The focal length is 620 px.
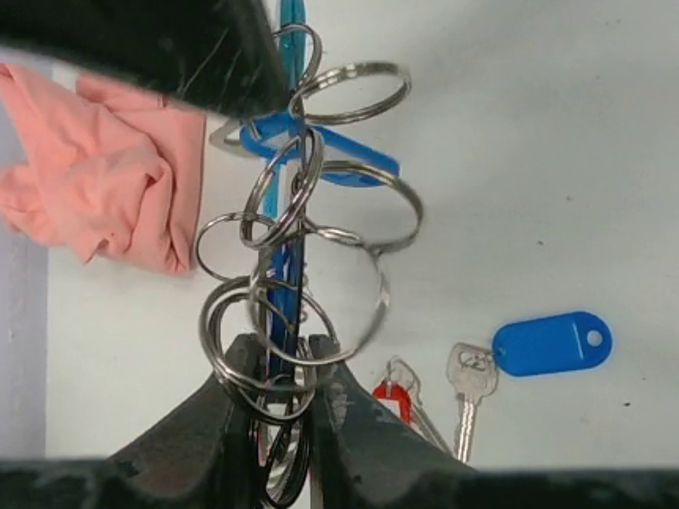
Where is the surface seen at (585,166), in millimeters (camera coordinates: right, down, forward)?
(93, -34, 241)

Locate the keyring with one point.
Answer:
[292, 234]

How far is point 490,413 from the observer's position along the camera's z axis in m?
0.267

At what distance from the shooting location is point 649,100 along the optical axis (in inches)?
8.89

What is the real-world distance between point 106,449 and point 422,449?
510 mm

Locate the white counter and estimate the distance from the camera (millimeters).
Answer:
(599, 76), 238 millimeters

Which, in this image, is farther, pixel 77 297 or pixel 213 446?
pixel 77 297

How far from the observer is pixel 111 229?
1.378 feet

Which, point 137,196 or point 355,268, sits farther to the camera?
point 137,196

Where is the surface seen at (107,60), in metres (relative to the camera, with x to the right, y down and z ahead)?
(-0.035, -0.029, 0.091)

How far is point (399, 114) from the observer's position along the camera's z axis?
11.91 inches

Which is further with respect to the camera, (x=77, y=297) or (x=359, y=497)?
(x=77, y=297)

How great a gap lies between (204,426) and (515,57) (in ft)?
0.735

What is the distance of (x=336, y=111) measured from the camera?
33.6 cm

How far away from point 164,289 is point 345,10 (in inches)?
9.47

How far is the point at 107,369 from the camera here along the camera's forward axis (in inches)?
20.39

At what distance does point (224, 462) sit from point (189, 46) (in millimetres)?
61

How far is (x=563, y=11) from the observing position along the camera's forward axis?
0.248 m

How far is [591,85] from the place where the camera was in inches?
9.43
